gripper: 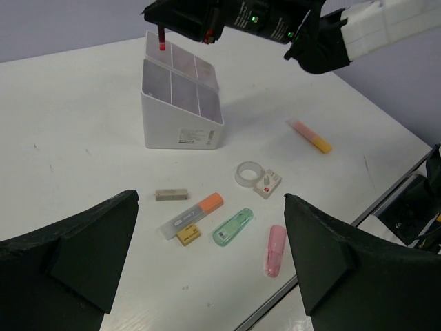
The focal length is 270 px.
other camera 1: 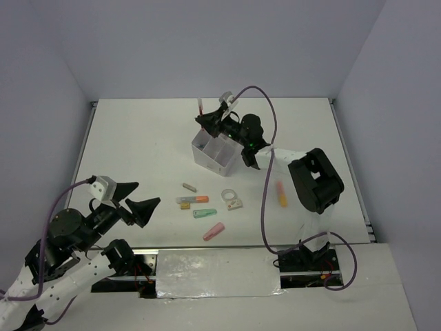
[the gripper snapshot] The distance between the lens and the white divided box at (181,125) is 18.9 inches.
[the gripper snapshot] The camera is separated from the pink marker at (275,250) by 17.2 inches.
